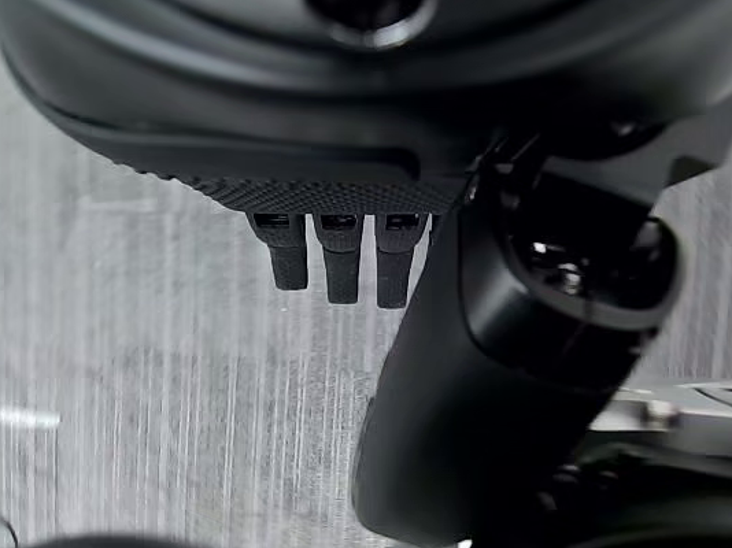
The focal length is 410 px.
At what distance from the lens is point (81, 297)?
25.54 inches

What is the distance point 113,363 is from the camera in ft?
2.145

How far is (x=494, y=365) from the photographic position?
0.182 feet

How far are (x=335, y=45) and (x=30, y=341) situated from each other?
2.726ft

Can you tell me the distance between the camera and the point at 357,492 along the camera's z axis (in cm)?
10.6

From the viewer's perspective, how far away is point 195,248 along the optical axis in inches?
24.72

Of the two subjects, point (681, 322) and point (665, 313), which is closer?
point (665, 313)

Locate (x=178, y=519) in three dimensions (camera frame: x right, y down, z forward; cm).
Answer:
(-30.3, 40.0, 67.1)

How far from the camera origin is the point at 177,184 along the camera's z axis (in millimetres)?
623

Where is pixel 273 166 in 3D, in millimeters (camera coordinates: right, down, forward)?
(-14, -16, 64)

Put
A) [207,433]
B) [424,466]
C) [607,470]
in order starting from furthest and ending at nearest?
[207,433]
[607,470]
[424,466]

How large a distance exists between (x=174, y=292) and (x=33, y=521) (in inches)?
19.49

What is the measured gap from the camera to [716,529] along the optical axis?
0.088 meters

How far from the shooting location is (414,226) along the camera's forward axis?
0.103 meters

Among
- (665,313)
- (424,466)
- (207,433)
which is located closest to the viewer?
(665,313)

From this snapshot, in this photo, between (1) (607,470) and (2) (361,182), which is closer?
(2) (361,182)

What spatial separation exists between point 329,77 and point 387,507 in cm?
8.6

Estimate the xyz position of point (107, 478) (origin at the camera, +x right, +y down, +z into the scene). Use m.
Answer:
(-0.424, 0.337, 0.683)

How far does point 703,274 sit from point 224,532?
802 millimetres

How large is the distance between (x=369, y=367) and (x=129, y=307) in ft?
1.237

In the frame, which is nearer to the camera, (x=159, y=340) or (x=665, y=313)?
(x=665, y=313)

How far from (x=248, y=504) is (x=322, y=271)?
39.1 cm

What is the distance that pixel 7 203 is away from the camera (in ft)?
2.155
